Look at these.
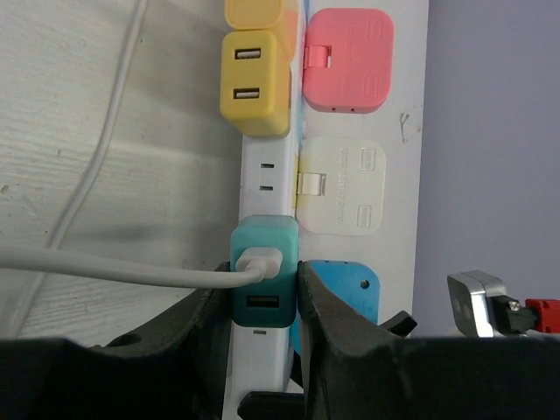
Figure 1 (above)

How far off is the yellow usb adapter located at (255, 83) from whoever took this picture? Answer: around 155 millimeters
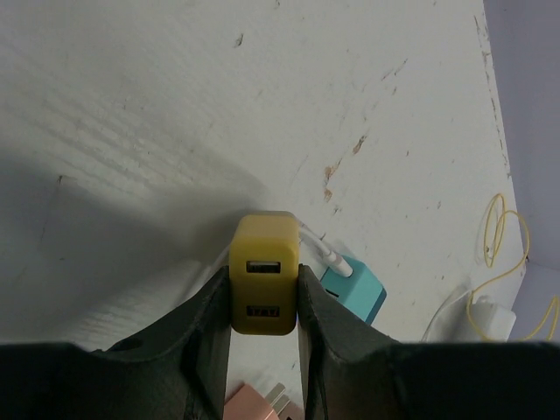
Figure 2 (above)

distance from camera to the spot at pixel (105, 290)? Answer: around 132 millimeters
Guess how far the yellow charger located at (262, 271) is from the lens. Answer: around 122 millimeters
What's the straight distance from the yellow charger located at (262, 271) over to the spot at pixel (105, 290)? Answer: around 63 millimeters
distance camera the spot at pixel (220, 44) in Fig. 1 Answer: around 230 millimeters
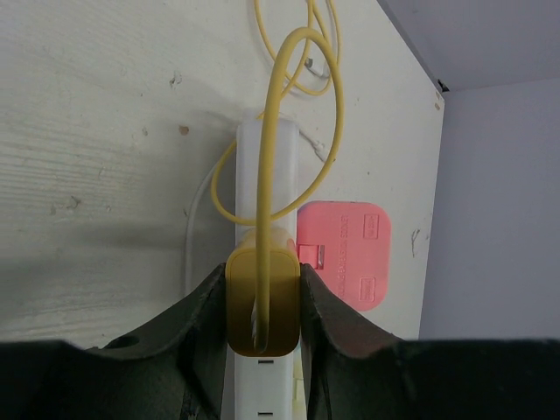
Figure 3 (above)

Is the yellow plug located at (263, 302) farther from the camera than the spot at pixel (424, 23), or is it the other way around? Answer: the spot at pixel (424, 23)
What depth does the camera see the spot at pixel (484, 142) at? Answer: around 627 millimeters
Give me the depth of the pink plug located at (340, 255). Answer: around 198 millimeters
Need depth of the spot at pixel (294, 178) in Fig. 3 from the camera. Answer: around 177 millimeters
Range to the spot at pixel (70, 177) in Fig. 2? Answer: around 115 millimeters
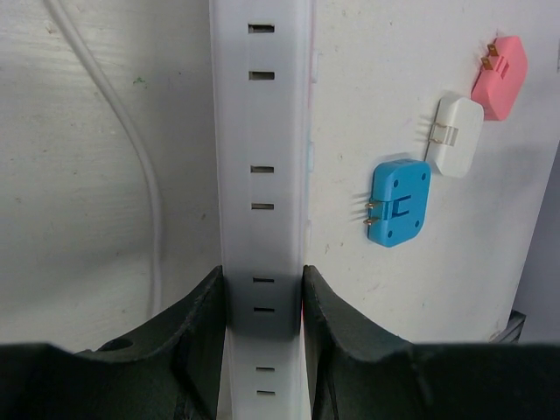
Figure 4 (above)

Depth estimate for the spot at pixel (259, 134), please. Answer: around 109 millimeters
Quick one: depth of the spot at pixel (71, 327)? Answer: around 153 millimeters
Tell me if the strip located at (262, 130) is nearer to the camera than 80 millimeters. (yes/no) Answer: no
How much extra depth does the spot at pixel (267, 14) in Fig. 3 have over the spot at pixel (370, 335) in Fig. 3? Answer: around 163 millimeters
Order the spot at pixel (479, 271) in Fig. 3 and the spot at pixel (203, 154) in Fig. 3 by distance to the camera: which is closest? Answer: the spot at pixel (203, 154) in Fig. 3
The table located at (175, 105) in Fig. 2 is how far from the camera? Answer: around 134 millimeters
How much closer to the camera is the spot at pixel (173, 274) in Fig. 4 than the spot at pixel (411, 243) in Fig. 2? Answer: 139 millimeters
